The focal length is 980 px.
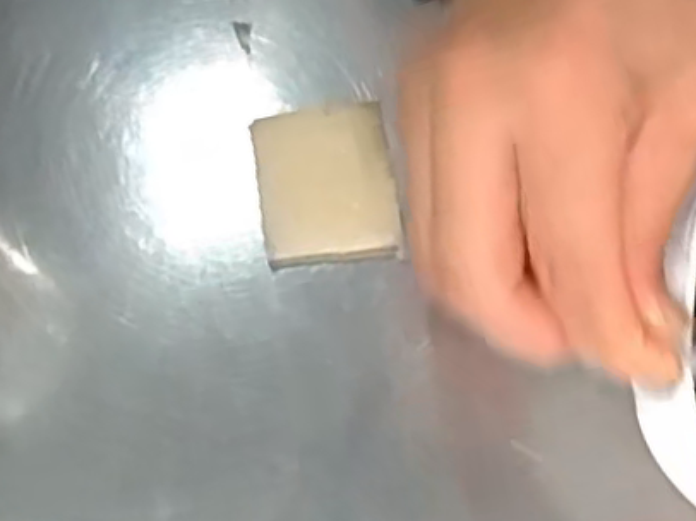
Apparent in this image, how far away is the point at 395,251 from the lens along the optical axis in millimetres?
334

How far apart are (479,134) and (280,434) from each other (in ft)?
0.460

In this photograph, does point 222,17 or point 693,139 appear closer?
point 693,139

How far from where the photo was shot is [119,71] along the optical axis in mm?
364

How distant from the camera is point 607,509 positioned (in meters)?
0.311

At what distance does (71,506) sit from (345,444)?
3.52 inches

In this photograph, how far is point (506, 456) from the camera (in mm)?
318

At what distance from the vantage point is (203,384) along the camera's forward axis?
328 millimetres

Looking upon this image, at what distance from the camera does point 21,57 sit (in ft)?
1.185

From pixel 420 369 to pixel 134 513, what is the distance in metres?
0.102

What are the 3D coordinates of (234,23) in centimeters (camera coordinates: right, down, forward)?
(-4.2, -8.8, 36.3)

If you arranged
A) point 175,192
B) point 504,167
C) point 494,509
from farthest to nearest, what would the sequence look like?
1. point 175,192
2. point 494,509
3. point 504,167

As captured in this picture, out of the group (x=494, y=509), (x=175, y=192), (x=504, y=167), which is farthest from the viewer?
(x=175, y=192)

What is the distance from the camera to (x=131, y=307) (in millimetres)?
340

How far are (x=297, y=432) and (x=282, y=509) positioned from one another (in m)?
0.024

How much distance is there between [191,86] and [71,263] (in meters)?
0.078

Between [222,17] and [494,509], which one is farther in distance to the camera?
[222,17]

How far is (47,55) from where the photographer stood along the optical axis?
361 millimetres

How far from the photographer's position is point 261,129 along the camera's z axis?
0.347 metres

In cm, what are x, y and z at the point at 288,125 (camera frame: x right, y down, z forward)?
(-2.1, -4.8, 34.7)

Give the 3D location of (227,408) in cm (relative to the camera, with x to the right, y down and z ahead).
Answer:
(-4.0, 4.9, 32.5)

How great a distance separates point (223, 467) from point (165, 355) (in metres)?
0.043

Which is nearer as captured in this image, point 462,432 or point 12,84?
point 462,432
